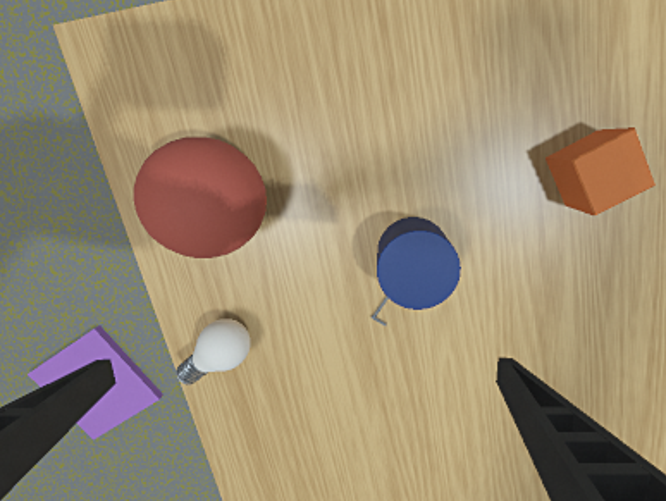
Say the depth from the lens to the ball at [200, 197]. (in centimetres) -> 18.2
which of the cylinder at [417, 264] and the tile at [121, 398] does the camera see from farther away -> tile
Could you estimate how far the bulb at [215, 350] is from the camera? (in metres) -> 0.242
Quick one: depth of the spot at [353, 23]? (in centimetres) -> 20.8
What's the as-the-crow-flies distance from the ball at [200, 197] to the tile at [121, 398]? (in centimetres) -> 20.2
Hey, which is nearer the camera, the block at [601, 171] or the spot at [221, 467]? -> block at [601, 171]
